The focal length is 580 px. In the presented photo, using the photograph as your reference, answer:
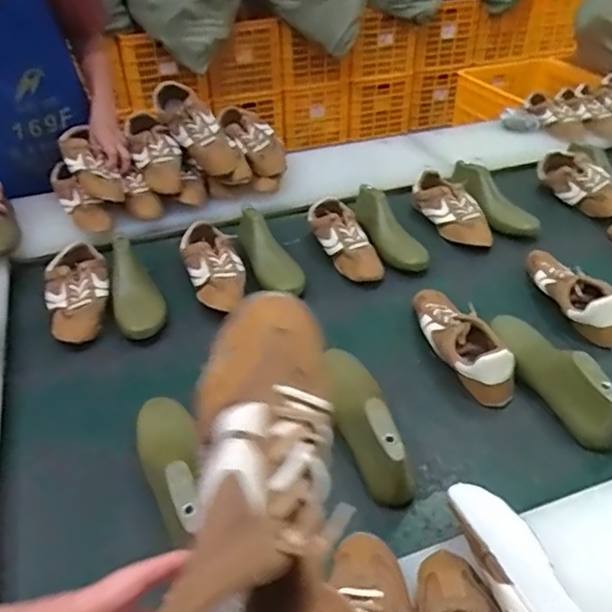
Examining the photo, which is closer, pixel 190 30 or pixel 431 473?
pixel 431 473

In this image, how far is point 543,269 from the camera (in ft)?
3.488

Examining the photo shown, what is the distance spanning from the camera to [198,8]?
2468 millimetres

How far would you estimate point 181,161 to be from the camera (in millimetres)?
1247

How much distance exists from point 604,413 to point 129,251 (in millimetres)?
846

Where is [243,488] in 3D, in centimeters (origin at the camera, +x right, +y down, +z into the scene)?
(-3.2, 9.3, 29.2)

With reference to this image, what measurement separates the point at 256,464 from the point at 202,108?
1.175 metres

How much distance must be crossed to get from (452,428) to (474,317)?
18.4 centimetres

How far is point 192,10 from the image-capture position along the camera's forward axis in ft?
8.057

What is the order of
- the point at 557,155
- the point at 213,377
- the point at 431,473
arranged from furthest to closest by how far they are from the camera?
1. the point at 557,155
2. the point at 431,473
3. the point at 213,377

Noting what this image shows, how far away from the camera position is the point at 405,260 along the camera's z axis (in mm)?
1134

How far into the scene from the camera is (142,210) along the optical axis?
123.7 centimetres

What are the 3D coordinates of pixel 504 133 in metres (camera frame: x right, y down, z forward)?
(0.546, -0.475, 1.596)

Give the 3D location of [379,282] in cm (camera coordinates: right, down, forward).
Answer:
(14.2, -4.5, 111.1)

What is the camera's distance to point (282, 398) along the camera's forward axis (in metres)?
0.343

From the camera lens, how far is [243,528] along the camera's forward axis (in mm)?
285

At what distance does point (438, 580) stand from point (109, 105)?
4.700ft

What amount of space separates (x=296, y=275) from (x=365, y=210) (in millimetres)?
239

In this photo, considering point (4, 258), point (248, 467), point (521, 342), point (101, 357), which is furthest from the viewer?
point (4, 258)

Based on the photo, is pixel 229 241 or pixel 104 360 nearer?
pixel 104 360

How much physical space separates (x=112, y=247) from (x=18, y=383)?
0.351 m

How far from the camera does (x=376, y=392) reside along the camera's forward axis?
2.586 feet

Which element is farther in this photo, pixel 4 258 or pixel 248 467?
pixel 4 258
